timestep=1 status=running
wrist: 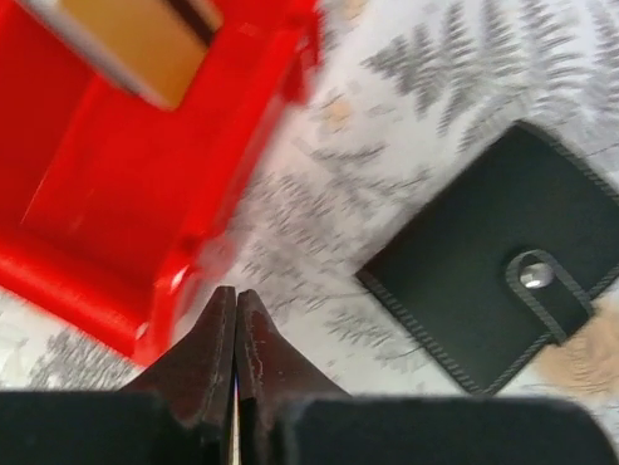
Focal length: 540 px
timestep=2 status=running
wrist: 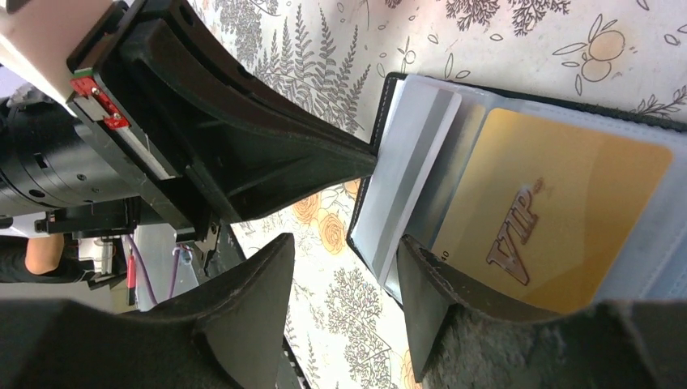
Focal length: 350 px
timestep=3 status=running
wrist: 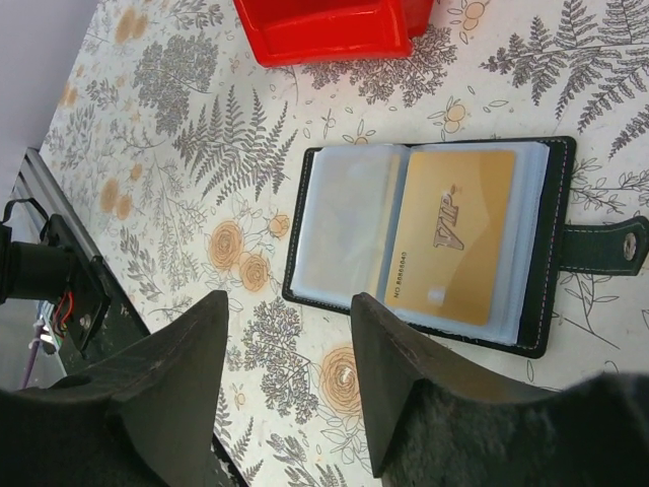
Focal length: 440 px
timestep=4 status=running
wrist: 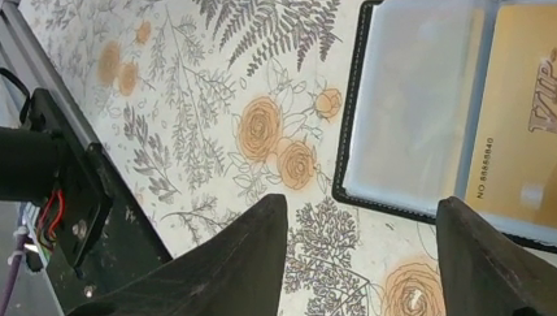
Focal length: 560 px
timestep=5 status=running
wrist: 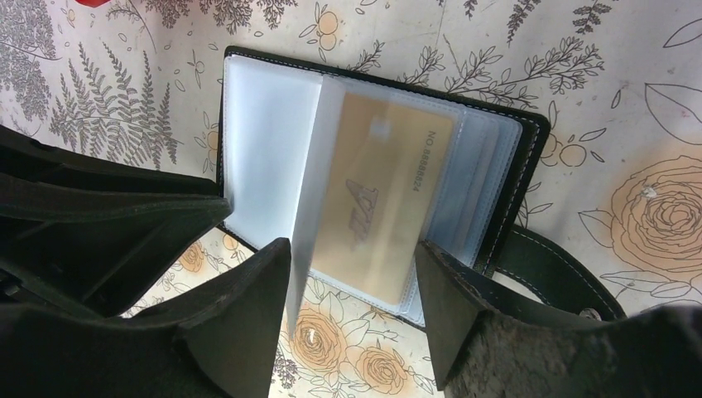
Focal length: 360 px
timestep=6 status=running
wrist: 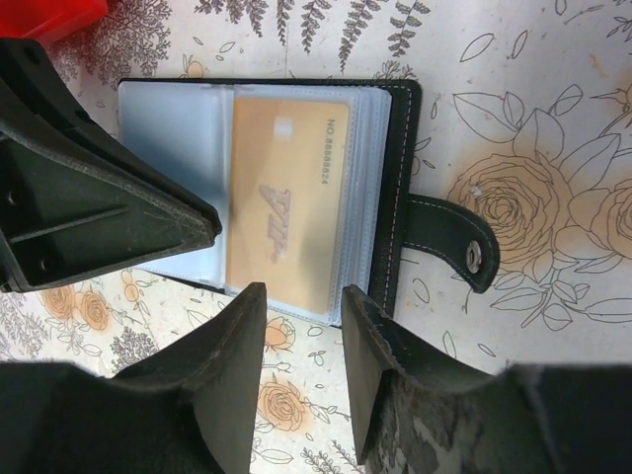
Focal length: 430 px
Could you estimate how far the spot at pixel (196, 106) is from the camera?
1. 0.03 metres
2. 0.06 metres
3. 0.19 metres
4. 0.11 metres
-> 3
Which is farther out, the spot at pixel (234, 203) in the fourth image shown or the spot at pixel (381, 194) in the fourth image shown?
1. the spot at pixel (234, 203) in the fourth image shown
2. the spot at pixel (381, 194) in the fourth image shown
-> 1
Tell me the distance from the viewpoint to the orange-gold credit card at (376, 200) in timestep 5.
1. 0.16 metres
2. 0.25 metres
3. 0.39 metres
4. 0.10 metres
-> 1
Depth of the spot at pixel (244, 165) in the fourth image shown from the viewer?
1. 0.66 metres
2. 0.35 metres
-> 2
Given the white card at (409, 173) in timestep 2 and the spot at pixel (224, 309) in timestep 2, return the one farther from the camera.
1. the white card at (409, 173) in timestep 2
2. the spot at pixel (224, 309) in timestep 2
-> 1
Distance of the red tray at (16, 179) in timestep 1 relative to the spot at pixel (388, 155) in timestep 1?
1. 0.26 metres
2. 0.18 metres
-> 2
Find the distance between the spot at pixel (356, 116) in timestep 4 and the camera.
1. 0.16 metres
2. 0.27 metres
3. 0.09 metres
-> 2
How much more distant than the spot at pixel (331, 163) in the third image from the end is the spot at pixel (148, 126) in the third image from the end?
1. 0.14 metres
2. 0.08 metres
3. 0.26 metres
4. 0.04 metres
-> 1
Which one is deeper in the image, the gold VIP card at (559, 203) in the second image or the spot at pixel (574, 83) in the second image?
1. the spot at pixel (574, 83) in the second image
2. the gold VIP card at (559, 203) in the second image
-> 1
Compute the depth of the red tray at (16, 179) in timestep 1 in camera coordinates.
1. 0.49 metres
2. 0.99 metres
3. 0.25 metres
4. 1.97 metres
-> 3
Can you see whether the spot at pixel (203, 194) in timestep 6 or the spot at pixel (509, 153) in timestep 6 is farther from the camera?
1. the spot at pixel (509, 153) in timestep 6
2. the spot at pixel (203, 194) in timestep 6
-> 2
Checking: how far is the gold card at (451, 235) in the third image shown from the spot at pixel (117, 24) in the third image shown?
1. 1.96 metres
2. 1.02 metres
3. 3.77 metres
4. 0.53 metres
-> 4
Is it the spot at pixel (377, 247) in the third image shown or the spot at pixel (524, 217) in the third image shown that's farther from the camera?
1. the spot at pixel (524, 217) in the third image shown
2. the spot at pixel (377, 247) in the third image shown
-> 2
